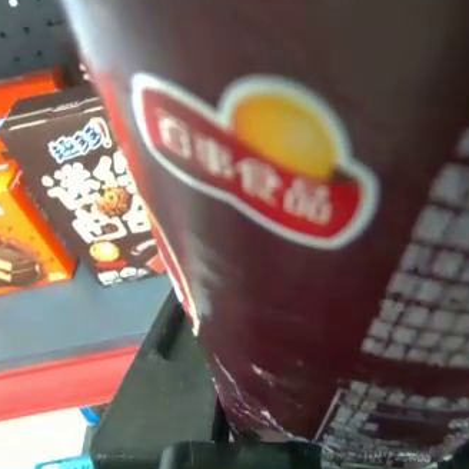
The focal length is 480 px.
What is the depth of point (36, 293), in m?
0.39
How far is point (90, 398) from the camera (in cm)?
35.4
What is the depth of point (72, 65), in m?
0.47
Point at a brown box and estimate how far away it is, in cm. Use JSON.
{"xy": [56, 132], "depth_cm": 28.6}
